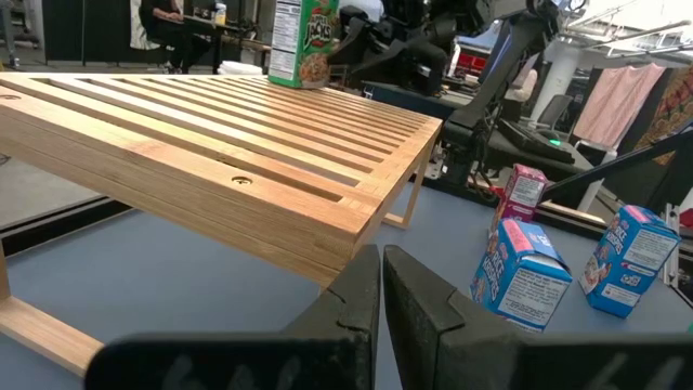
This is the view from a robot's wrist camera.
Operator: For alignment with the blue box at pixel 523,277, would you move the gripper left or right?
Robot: right
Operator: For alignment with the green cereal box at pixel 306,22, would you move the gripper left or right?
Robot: left
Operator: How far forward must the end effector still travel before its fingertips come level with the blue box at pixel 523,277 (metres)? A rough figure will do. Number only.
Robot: 0.12
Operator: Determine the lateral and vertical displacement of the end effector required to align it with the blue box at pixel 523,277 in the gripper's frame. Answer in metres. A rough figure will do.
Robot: 0.11 to the right, then 0.08 down
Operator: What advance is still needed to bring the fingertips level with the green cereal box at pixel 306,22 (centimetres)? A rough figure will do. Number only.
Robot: 35
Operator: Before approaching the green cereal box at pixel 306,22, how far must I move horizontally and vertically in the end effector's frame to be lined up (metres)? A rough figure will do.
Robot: 0.06 to the left, then 0.11 up
